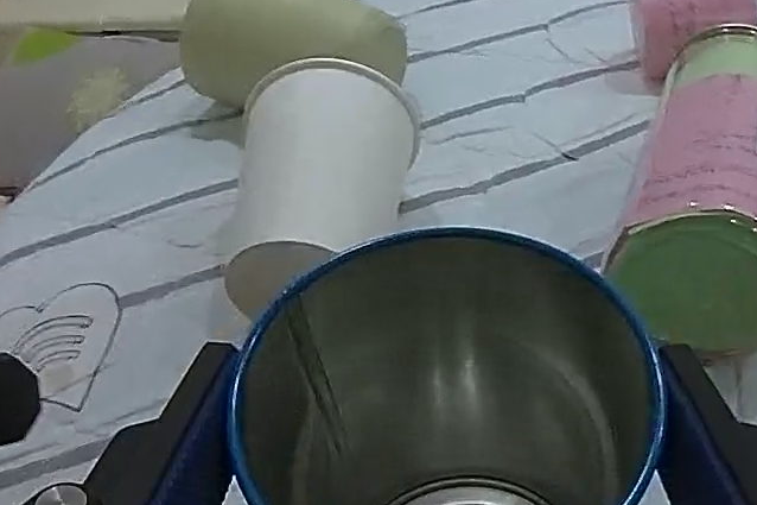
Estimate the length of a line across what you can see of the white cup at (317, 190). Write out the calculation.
Physical size ≈ 5.8 cm
Edge pixels: (239, 181), (398, 201)
Apparent size = √((398 - 239)² + (201 - 181)²) = 160 px
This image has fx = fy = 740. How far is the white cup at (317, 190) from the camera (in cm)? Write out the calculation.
Distance from the camera = focal length · physical size / apparent size = 740 · 5.8 / 160 = 26.8 cm
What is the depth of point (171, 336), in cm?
25.8
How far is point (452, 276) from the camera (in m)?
0.131
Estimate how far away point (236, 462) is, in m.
0.090
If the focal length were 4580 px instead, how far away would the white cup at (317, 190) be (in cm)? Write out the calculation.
Distance from the camera = focal length · physical size / apparent size = 4580 · 5.8 / 160 = 166.0 cm
